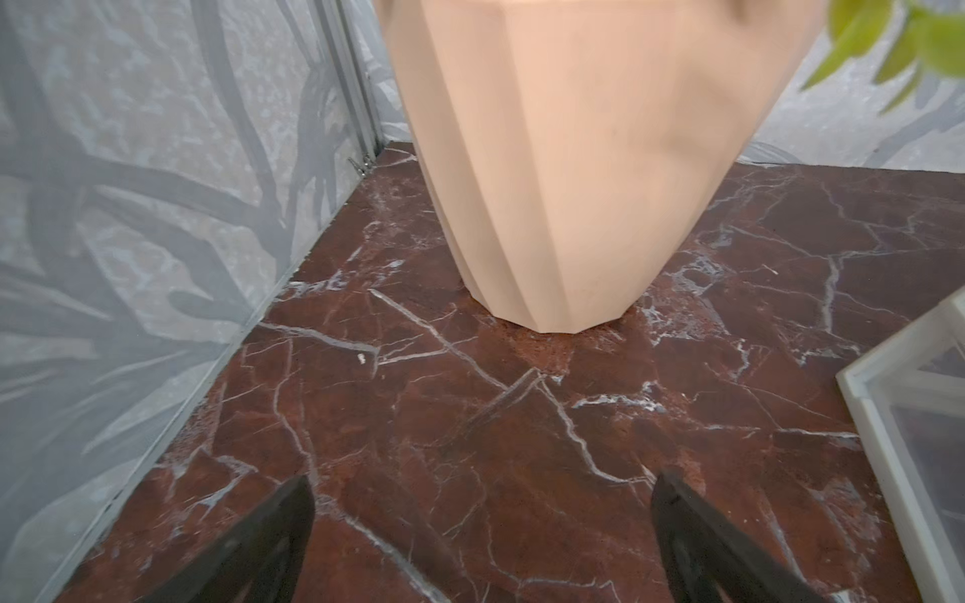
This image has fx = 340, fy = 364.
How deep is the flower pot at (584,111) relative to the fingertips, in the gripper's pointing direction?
around 6.4 cm

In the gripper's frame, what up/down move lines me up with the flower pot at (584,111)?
up: 8.9 cm

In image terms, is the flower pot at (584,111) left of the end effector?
no

